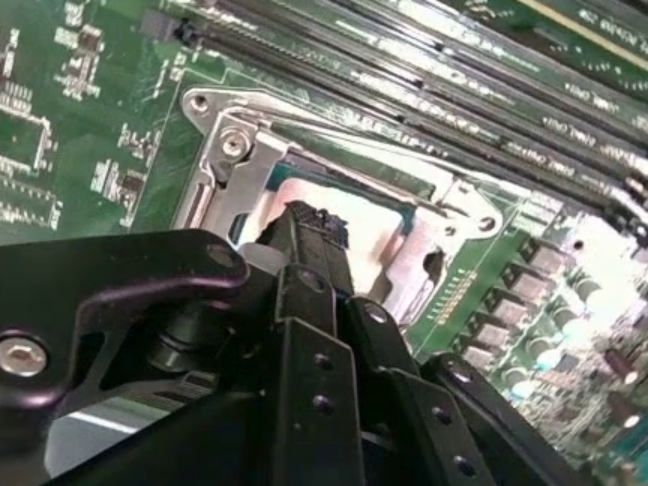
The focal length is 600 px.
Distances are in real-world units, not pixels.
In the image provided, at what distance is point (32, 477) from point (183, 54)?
4.79 inches

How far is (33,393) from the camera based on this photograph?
62 mm

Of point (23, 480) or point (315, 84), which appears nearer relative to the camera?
point (23, 480)

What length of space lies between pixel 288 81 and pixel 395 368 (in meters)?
0.088

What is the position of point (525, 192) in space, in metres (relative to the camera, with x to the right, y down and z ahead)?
(0.060, -0.015, 0.185)

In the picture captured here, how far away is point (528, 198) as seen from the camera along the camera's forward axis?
0.188m

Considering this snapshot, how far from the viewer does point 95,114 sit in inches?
6.39

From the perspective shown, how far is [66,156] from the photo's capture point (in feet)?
0.549

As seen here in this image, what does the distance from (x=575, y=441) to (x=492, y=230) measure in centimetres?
10.7

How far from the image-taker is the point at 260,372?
0.094 metres

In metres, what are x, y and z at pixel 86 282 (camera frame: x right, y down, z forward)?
(-0.034, 0.006, 0.083)

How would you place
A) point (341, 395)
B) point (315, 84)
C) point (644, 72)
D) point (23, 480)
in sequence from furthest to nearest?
point (315, 84) → point (644, 72) → point (341, 395) → point (23, 480)

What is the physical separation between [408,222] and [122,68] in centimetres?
9.1

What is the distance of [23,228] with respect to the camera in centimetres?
17.6

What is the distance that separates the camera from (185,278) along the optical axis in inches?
3.87

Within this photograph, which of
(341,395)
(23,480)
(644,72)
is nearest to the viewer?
(23,480)

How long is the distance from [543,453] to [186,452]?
2.64 inches

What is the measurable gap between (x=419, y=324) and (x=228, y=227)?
0.075 m

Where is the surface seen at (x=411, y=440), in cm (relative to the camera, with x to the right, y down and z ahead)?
(1.3, 2.9, 8.9)

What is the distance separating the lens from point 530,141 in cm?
17.6

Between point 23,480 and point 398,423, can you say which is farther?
point 398,423

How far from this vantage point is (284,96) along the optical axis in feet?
0.538

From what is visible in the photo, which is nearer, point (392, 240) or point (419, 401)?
point (419, 401)
